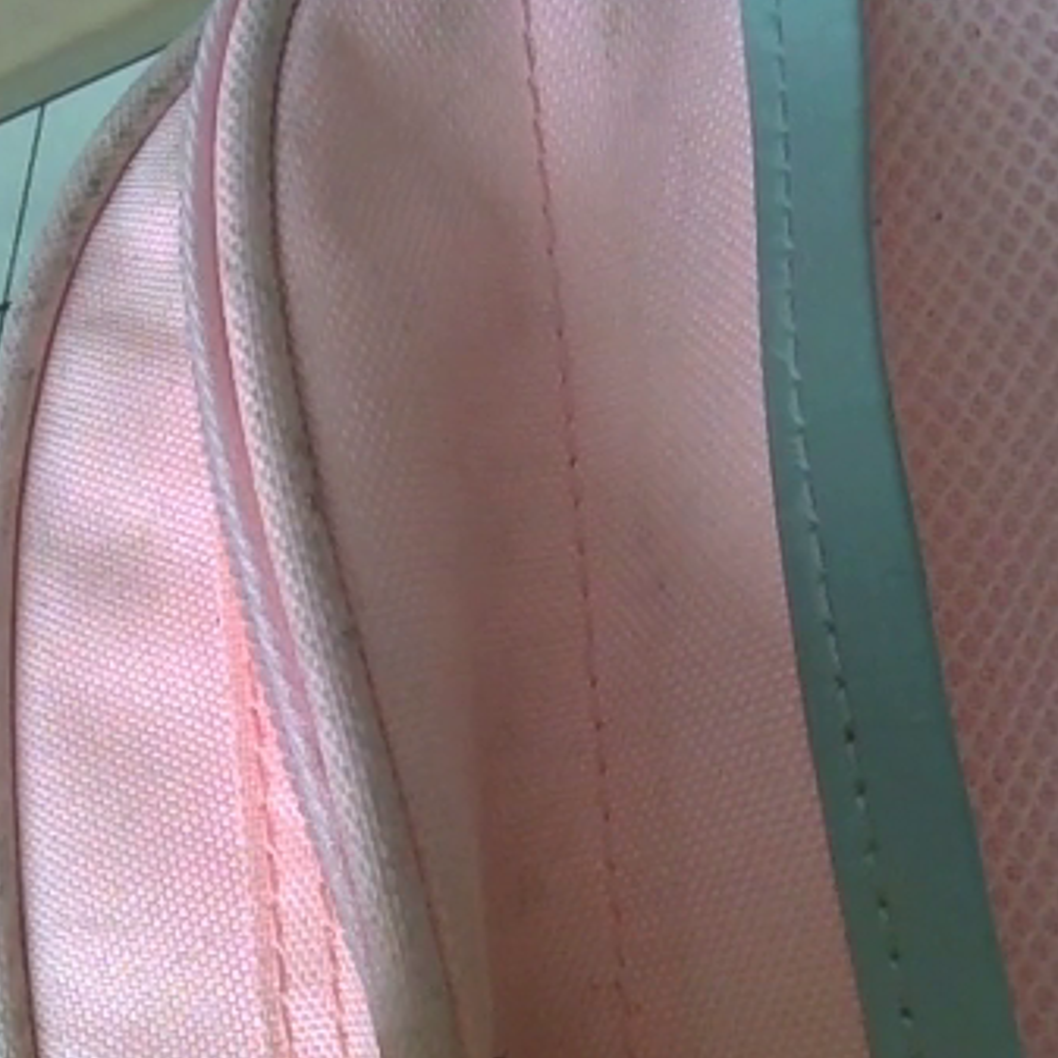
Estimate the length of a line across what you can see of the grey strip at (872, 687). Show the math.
Actual span ≈ 1.0 cm
Edges: (806, 698), (942, 676)
Span in the image = sqrt((942 - 806)^2 + (698 - 676)^2) = 138 px
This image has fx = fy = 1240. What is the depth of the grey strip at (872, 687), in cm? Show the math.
Distance from the camera = focal length * actual span / span in the image = 1240 * 1.0 / 138 = 9.0 cm
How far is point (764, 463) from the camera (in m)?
0.102
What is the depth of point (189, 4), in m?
0.502
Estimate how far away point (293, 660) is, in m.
0.089
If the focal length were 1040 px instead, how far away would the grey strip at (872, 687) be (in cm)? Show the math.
Distance from the camera = focal length * actual span / span in the image = 1040 * 1.0 / 138 = 7.5 cm
